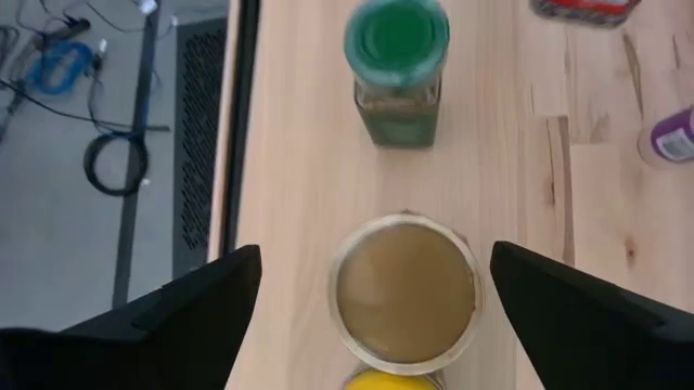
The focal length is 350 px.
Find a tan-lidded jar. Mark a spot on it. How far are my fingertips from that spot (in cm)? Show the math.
Where the fingertips would meet: at (382, 259), depth ≈ 11.0 cm
Tan-lidded jar: at (405, 287), depth ≈ 13.0 cm
Ahead = object depth - fingertip depth = 13.0 - 11.0 = 2.0 cm
Right of the fingertips ≈ 1.0 cm
Down from the fingertips ≈ 1.4 cm
Total distance = √(ahead² + right² + down²) = √(2.0² + 1.0² + 1.4²) = 2.6 cm
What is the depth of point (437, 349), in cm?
12.6
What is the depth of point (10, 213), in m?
1.52
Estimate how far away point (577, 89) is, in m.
0.37
